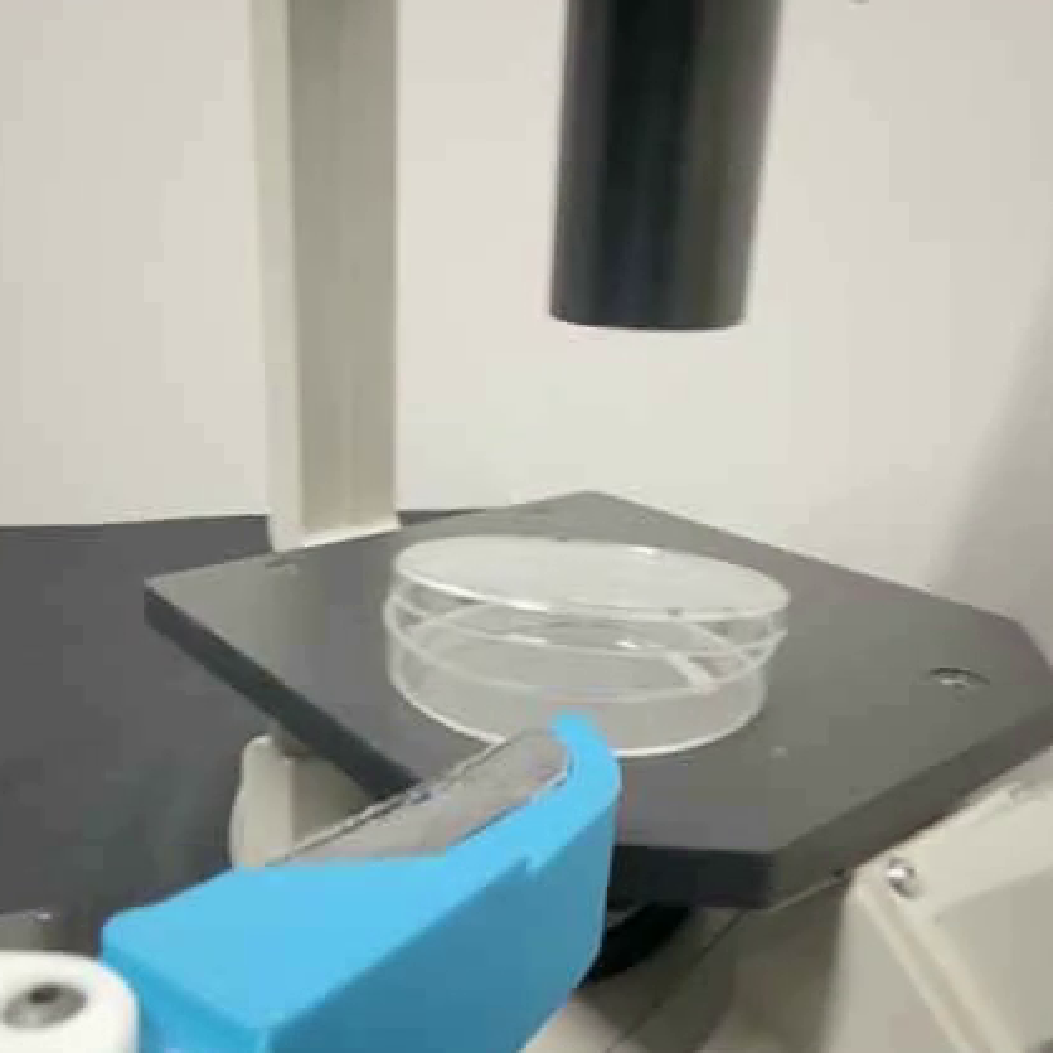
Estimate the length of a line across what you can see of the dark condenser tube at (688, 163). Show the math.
Physical span ~ 4.2 cm
Opposite edges: (563, 155), (759, 168)
Span in the image = sqrt((759 - 563)**2 + (168 - 155)**2) = 196 px
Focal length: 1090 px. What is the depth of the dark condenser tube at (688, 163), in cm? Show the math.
Distance = focal length * physical span / span in the image = 1090 * 4.2 / 196 = 23.4 cm
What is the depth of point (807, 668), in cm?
26.4
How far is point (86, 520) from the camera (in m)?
1.038
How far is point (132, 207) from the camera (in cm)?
94.9
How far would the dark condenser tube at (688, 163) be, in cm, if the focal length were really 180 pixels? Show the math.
Distance = focal length * physical span / span in the image = 180 * 4.2 / 196 = 3.9 cm
